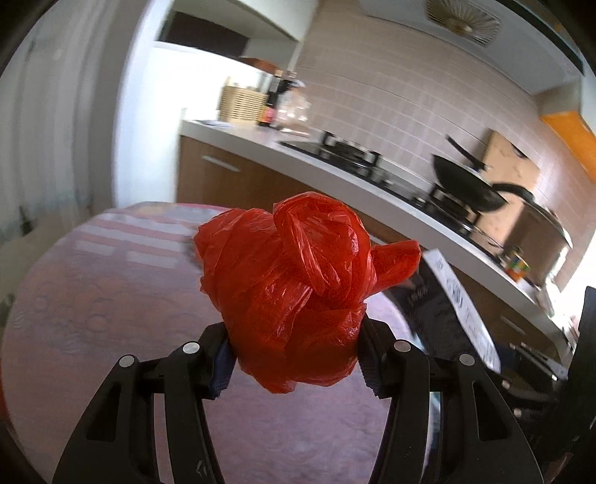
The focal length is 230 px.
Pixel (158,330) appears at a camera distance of 7.7 inches.
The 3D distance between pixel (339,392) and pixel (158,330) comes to 8.0 inches.
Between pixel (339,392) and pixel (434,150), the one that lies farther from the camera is pixel (434,150).
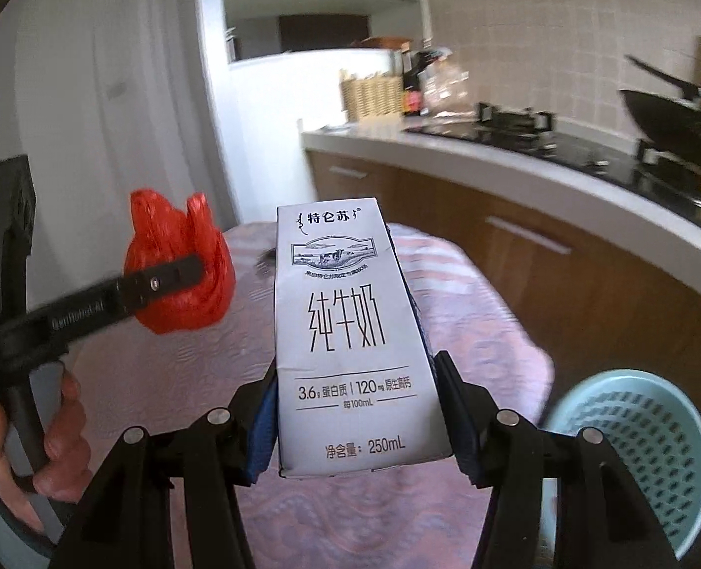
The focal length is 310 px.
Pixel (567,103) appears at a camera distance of 23.9 inches.
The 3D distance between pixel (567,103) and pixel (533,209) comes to 24.4 inches.
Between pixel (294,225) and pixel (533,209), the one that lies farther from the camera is pixel (533,209).
